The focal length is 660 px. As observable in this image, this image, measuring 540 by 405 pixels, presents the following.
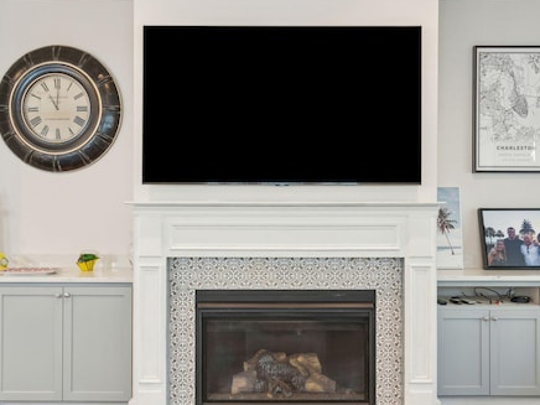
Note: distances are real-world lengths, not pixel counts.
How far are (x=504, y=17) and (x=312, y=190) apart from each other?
6.27 feet

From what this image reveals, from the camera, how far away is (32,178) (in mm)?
4475

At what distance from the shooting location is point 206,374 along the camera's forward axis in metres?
3.74

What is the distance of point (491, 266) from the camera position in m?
4.27

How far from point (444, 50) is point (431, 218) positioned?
4.65 feet

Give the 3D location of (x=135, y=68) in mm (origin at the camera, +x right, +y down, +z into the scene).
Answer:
(-738, -735, 3674)

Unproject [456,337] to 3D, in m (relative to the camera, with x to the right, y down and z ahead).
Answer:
(1.13, 0.82, 4.00)

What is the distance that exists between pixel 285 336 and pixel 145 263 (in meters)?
0.89

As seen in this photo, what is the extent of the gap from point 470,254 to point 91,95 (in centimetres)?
274

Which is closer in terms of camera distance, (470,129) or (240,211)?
(240,211)

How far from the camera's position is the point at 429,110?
3.63 m

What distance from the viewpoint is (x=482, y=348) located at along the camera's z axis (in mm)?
3985

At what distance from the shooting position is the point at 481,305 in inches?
158

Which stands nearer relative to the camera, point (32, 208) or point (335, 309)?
point (335, 309)

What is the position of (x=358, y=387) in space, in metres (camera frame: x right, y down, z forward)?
(0.50, 1.05, 3.74)

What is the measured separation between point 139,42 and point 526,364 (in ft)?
9.70

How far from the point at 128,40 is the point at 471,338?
292 cm

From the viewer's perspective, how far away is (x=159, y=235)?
3625 mm

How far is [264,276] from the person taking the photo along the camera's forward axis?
3.70 meters

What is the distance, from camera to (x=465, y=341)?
4.00 m

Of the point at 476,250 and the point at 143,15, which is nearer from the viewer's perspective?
the point at 143,15
